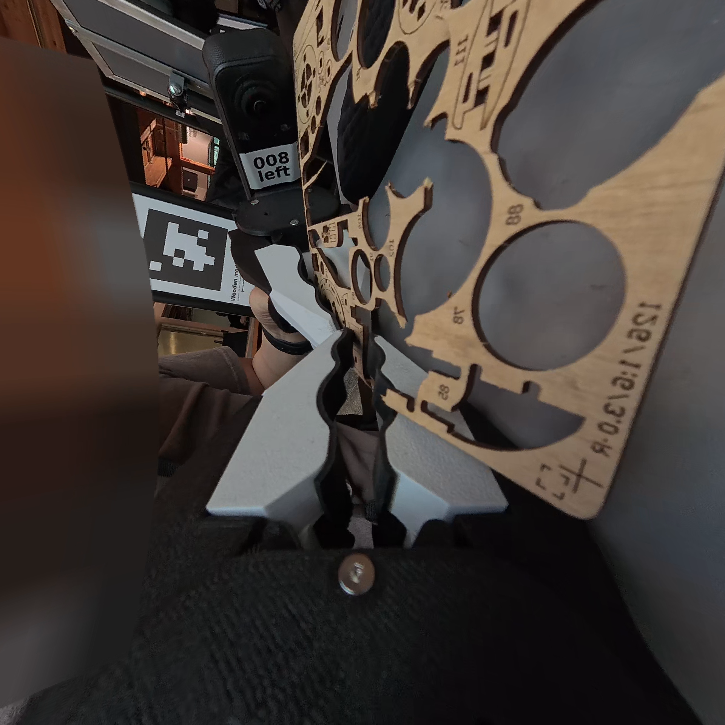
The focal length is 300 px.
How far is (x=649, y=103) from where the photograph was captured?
0.065 metres

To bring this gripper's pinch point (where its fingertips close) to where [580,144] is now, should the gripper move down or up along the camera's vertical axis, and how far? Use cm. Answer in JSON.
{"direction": "up", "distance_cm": 4.3}

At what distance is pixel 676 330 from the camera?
5.7 centimetres

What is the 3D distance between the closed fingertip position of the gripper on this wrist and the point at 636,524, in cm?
11.8

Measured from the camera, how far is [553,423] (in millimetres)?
76

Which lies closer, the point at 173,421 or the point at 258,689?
the point at 258,689

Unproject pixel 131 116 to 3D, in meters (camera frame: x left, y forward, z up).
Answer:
(3.030, 3.985, 3.218)

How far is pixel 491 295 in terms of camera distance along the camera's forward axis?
10.1cm

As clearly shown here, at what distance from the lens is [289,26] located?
53.6 centimetres

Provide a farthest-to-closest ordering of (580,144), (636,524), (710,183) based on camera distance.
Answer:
(580,144) > (636,524) > (710,183)

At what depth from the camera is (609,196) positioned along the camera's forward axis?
43 mm

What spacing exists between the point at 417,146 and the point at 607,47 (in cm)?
10.2

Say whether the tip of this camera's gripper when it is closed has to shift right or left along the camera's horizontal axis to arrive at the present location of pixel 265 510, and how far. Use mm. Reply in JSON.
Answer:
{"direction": "left", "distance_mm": 19}

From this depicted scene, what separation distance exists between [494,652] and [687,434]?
0.161ft

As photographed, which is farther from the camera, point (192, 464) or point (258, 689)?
point (192, 464)

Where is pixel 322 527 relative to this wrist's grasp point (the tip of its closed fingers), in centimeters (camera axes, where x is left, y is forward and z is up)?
(2.0, 0.8, -10.1)

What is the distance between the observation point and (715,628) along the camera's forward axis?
4.8 centimetres

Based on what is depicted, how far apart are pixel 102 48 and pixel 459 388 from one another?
2.691 ft

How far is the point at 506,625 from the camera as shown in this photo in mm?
45

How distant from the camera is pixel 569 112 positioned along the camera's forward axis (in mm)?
83

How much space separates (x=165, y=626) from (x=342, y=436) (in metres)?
0.233

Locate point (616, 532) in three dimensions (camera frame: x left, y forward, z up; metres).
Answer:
(-0.051, 0.061, -0.034)

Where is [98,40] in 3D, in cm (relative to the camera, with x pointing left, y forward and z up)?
(42.4, 48.8, 51.6)

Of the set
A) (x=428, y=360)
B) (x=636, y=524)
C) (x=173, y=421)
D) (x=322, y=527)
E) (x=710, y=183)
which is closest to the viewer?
(x=710, y=183)

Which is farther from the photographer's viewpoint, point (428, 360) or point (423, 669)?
point (428, 360)

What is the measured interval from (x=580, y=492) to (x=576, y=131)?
9.0 cm
